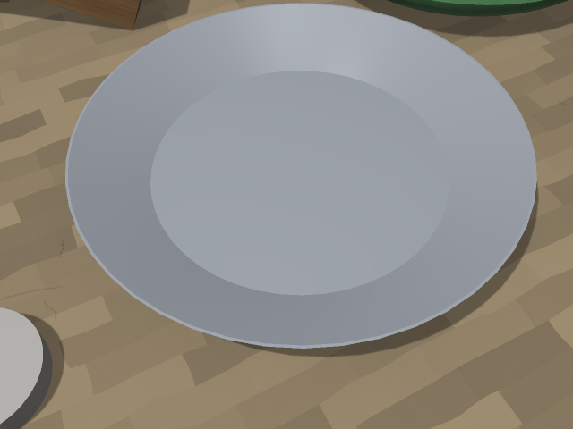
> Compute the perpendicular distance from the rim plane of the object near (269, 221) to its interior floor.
approx. 2.3 centimetres
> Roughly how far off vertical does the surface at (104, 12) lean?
approx. 0°
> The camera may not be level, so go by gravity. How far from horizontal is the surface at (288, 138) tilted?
approx. 0°
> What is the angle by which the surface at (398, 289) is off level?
approx. 33°
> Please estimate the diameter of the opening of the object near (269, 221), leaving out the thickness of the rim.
approx. 22.6 centimetres
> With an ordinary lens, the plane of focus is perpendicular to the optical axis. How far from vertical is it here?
approx. 52°
